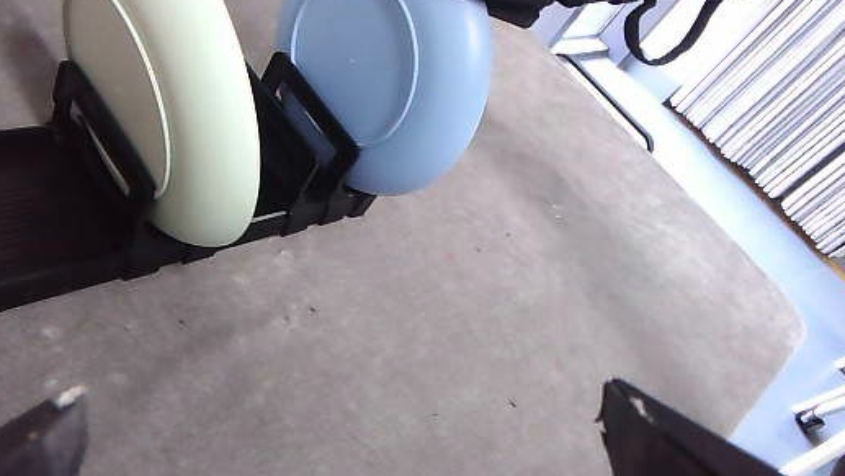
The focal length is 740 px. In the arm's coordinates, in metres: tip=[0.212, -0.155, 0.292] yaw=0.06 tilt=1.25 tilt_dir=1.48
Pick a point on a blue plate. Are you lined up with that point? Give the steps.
Blue plate: pixel (383, 66)
Going straight down, the gripper lands: below the image
Gap right in the image ≈ 0.079 m
Gap up in the image ≈ 0.372 m
Image right, in the arm's axes = (cos(yaw), sin(yaw)) = (cos(0.06), sin(0.06)) = (0.998, 0.060)
Image up, in the arm's axes = (-sin(yaw), cos(yaw)) = (-0.060, 0.998)
Move = gap right * image right + gap up * image up = 0.079 * (0.998, 0.060) + 0.372 * (-0.060, 0.998) = (0.057, 0.376) m
Goal = tip + move = (0.212, -0.155) + (0.057, 0.376) = (0.269, 0.221) m
Length of the move = sqrt(0.057^2 + 0.376^2) = 0.380 m
Lined up (within 0.02 m)? 0.380 >= 0.02, so no
